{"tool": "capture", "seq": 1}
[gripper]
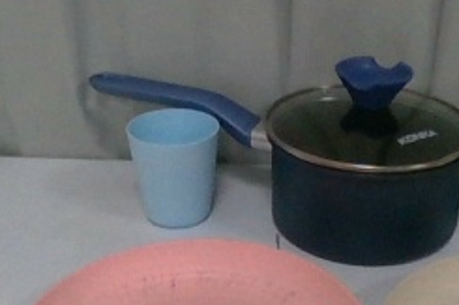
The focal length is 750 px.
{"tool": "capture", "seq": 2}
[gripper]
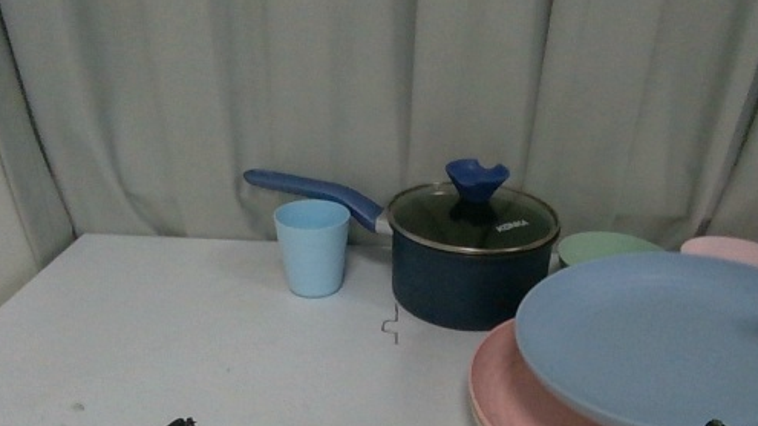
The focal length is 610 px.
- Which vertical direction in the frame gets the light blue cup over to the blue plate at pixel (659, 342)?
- down
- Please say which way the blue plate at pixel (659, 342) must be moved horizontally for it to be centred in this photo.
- left
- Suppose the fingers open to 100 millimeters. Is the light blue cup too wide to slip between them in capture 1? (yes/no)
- no
